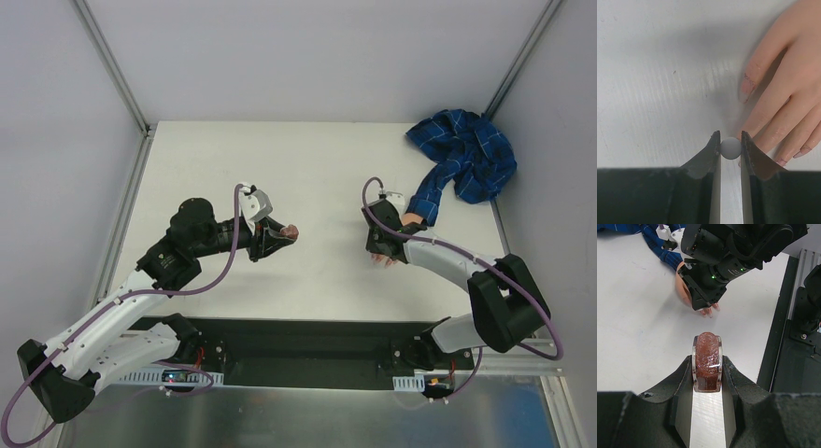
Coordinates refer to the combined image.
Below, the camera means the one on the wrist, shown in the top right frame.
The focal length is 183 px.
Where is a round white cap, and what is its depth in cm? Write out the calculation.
Position in the image: (731, 148)
Edge pixels: (731, 137), (731, 159)
Apparent span = 159 − 137 = 22 px
Actual span ≈ 1.6 cm
Distance from the camera = focal length × actual span / apparent span = 183 × 1.6 / 22 = 13.3 cm
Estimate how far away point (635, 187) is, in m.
0.032
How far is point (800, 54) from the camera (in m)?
0.127
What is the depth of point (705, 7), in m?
0.153
